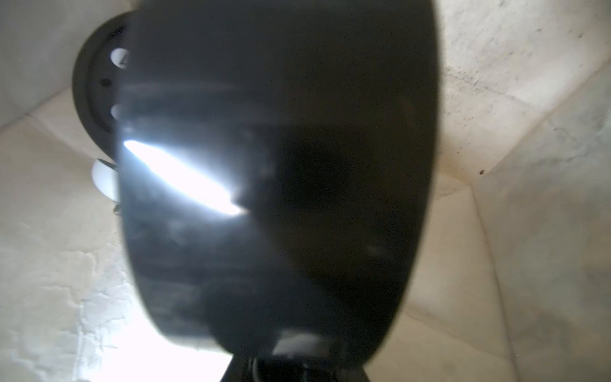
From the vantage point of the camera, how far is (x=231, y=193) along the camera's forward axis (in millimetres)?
59

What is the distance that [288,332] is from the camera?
6.4cm

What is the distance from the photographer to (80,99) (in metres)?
0.138

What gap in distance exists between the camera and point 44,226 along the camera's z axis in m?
0.202

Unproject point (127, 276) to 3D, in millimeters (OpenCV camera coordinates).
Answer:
(-156, 65, 197)

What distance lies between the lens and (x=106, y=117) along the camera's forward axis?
14.2cm

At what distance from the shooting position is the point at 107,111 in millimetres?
142

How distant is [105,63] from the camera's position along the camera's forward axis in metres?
0.139

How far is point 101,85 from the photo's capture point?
140 mm

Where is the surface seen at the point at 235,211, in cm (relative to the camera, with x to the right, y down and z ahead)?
(-1.7, 0.3, 5.9)

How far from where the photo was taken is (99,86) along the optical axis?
0.140 metres
